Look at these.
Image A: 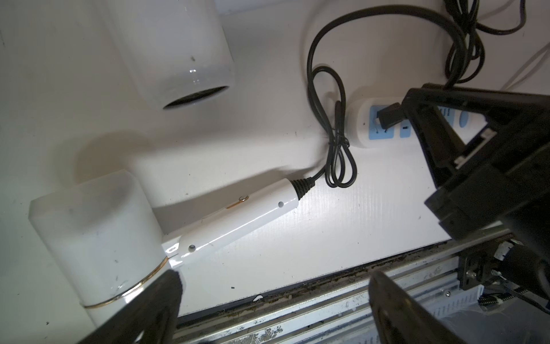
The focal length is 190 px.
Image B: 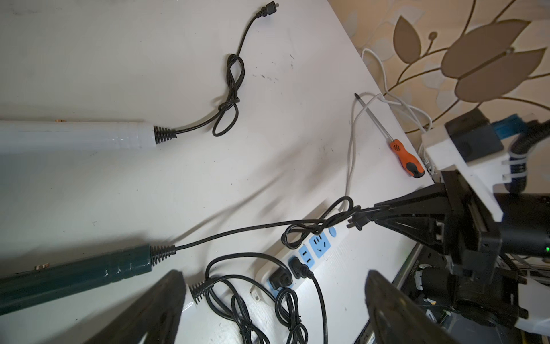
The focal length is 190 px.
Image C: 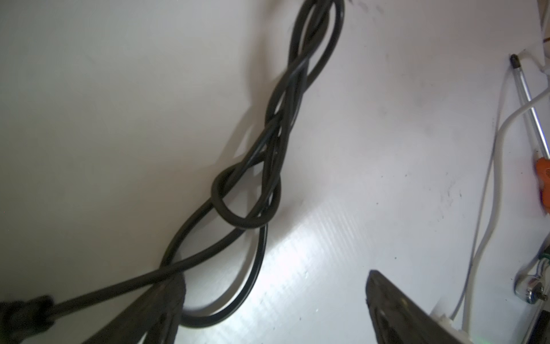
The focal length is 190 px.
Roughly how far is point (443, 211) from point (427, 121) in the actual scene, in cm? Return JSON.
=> {"result_cm": 8.6}
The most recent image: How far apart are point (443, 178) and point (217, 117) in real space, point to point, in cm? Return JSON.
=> {"result_cm": 21.3}
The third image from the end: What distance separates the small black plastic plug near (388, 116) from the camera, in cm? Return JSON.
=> {"result_cm": 20.1}
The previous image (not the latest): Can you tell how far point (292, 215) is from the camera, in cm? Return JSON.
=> {"result_cm": 34.8}
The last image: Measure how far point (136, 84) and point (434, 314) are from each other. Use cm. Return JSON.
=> {"result_cm": 30.0}
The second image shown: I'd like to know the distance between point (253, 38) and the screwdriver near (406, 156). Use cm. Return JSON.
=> {"result_cm": 44.6}
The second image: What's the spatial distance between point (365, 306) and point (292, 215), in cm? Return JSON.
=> {"result_cm": 22.2}
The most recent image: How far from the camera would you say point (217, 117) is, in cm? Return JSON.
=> {"result_cm": 10.0}
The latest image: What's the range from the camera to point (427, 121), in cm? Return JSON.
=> {"result_cm": 17.1}
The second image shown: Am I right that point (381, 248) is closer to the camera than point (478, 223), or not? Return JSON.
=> {"result": false}
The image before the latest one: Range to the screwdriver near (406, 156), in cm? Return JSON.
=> {"result_cm": 48.3}
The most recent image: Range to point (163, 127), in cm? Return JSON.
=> {"result_cm": 9.0}
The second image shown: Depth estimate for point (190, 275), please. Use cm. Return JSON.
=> {"result_cm": 26.8}
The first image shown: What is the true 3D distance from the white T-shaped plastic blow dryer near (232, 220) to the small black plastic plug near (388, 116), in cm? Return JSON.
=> {"result_cm": 18.7}
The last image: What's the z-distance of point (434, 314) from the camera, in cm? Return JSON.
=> {"result_cm": 19.1}
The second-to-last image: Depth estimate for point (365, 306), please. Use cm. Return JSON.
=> {"result_cm": 36.9}
